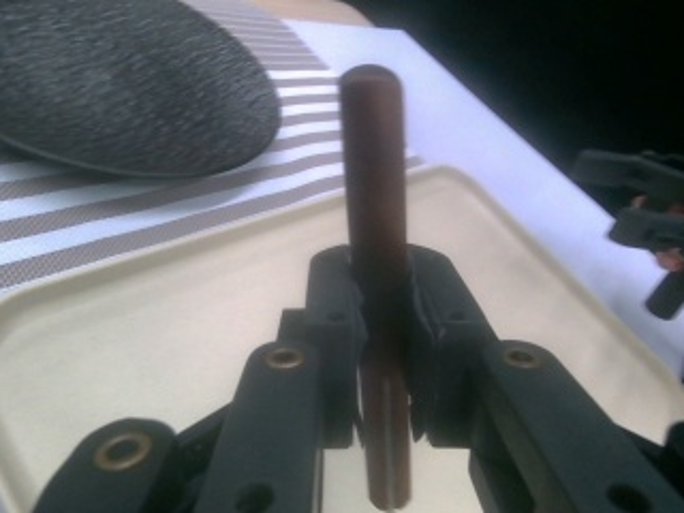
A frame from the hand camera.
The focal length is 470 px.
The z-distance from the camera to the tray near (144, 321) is 0.20m.
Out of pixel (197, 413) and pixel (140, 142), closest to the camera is pixel (197, 413).
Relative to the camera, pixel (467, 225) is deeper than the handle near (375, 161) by 0.30m.
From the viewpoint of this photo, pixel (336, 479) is 0.19m away.
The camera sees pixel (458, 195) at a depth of 0.40m.
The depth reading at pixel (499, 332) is 0.31m.
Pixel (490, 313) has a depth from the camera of 0.32m.
